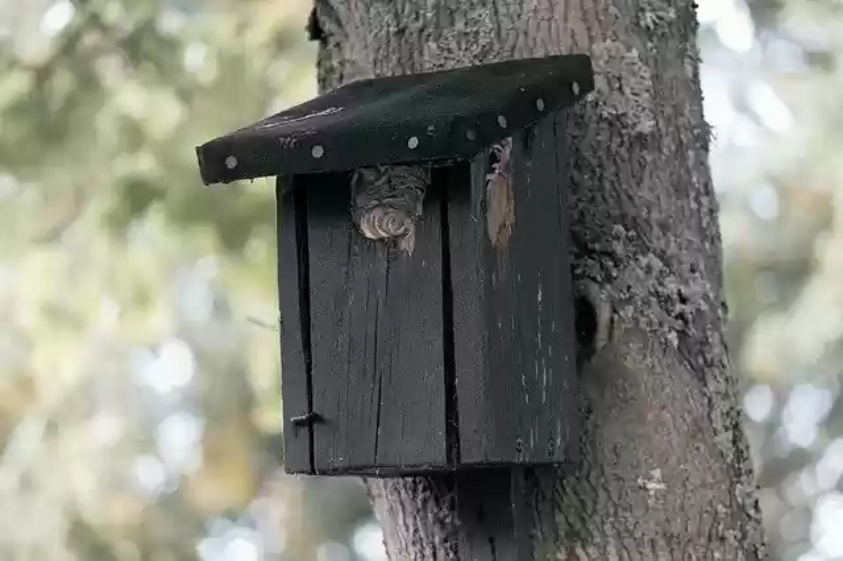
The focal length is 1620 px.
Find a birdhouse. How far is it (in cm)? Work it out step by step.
Location: (427, 281)
Edge pixels: (423, 75), (423, 470)
Apparent size = 470 - 75 = 395 px
Actual size ≈ 28.0 cm
Depth = focal length × actual size / apparent size = 1620 × 28.0 / 395 = 114.8 cm
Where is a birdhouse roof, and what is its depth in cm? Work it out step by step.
Location: (398, 119)
Edge pixels: (200, 162), (592, 79)
Apparent size = √((592 - 200)² + (162 - 79)²) = 401 px
Actual size ≈ 28.1 cm
Depth = focal length × actual size / apparent size = 1620 × 28.1 / 401 = 113.5 cm
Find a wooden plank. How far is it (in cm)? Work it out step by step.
Location: (514, 311)
Edge pixels: (511, 461), (519, 134)
Apparent size = √((519 - 511)² + (461 - 134)²) = 327 px
Actual size ≈ 23.4 cm
Depth = focal length × actual size / apparent size = 1620 × 23.4 / 327 = 115.9 cm
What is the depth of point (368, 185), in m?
1.154
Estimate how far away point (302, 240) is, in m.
1.193
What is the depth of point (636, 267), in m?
1.273
